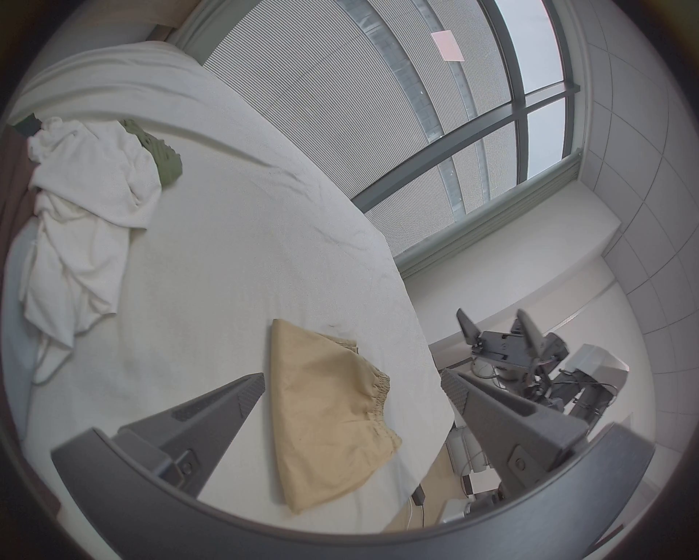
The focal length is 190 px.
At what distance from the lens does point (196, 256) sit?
0.21 metres

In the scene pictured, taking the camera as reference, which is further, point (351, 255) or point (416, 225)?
point (416, 225)

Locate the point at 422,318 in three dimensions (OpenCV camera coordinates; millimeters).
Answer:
(801, 416, 1943)

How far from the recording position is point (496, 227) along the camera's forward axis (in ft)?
5.41

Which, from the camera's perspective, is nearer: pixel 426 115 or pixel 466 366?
pixel 426 115

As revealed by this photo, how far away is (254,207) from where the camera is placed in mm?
365

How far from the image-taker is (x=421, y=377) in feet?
2.24

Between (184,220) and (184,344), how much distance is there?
0.585ft

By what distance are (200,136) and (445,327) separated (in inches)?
85.33

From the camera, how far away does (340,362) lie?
306mm

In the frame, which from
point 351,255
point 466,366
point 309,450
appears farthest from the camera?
point 466,366

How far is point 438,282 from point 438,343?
66.2 centimetres

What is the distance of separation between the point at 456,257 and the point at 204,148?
219.5 cm

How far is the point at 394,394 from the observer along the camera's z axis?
1.499 ft

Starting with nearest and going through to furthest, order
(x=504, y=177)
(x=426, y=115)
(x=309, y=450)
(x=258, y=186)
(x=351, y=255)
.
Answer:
(x=309, y=450), (x=258, y=186), (x=351, y=255), (x=426, y=115), (x=504, y=177)

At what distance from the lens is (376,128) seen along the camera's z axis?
101.0cm

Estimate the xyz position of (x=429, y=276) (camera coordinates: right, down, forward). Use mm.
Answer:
(907, -39, 2009)

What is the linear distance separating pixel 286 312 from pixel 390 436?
0.950 ft

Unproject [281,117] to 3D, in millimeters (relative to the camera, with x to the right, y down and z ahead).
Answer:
(-379, -920, 826)

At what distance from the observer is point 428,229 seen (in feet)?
5.55

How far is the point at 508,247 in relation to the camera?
1.60 metres

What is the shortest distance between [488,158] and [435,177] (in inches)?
21.52

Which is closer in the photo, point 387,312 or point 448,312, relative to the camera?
point 387,312
